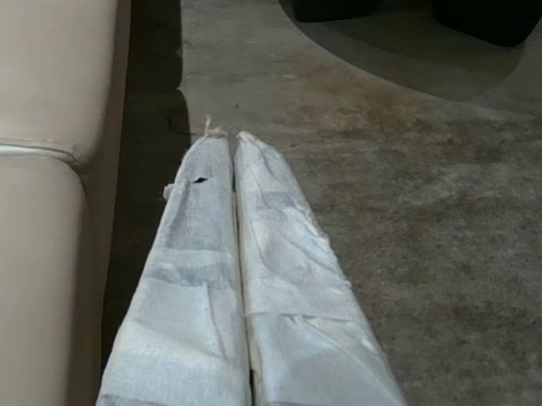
**Could you figure out which of the surface at column 470, row 363 and the surface at column 21, row 192 is farther away?**
the surface at column 470, row 363

**Could you figure out which of the surface at column 419, row 182 and the surface at column 423, row 97 is farther away?**
the surface at column 423, row 97

**Could you figure out which of the surface at column 445, row 396 and the surface at column 189, row 71 is farther away?**
the surface at column 189, row 71

**How far is the surface at column 419, row 182 to the surface at column 288, row 134?**
roughly 10.2in

**Based on this photo, what's the distance between the surface at column 470, row 363 and the surface at column 21, row 192?**
roughly 27.1in

**Kindly provide the distance between the surface at column 189, row 71 and the surface at column 423, row 97.**
roughly 20.0in

**What's the depth of the surface at column 288, row 134 in this frame?**
roughly 48.8in

